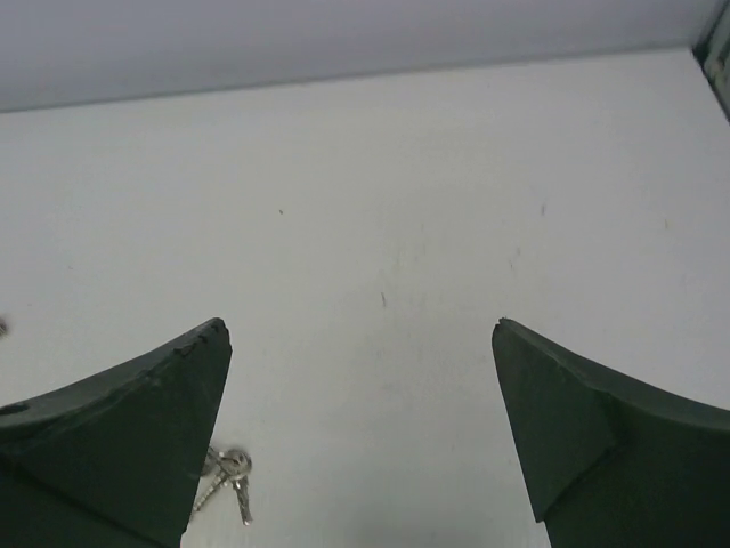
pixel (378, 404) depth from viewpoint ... 12.0 inches
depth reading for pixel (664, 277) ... 12.8 inches
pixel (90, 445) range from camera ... 2.9 inches
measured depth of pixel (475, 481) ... 10.6 inches
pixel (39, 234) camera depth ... 18.0 inches
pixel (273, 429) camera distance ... 12.1 inches
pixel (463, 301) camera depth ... 13.3 inches
